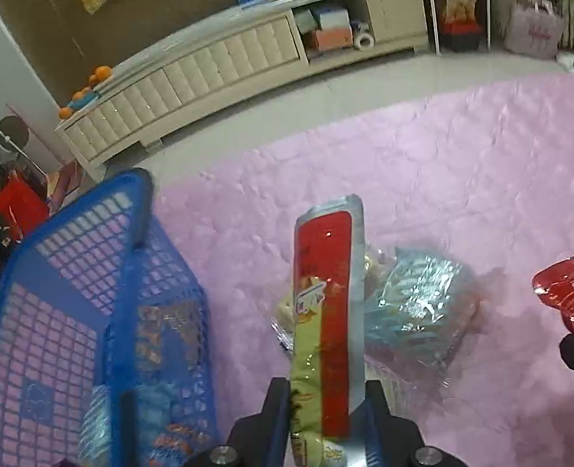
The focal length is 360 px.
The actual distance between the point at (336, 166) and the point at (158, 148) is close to 4.5 ft.
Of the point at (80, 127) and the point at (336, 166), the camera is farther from the point at (80, 127).
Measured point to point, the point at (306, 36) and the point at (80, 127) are 3.5 ft apart.
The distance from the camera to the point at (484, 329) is 0.7 ft.
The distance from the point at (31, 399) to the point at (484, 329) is 1.2 ft.
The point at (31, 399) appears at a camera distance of 0.7 ft.
